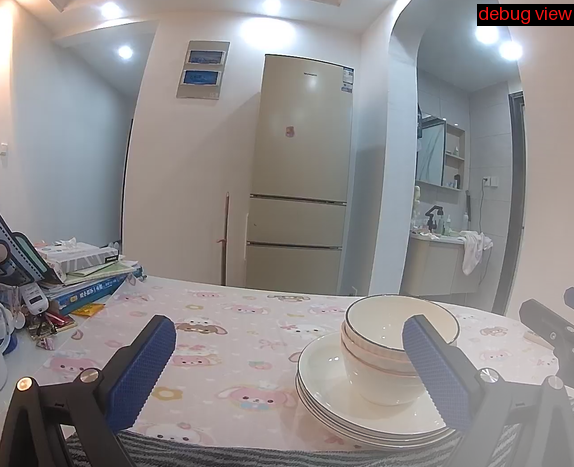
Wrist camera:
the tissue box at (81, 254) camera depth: 0.47 m
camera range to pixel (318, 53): 1.83 m
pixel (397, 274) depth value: 1.68 m
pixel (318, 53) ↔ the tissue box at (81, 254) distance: 2.13 m
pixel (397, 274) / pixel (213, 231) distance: 1.28 m
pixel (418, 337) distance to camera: 0.10 m
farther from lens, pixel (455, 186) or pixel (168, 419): pixel (455, 186)
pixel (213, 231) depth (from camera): 1.85 m
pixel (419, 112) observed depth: 1.72 m
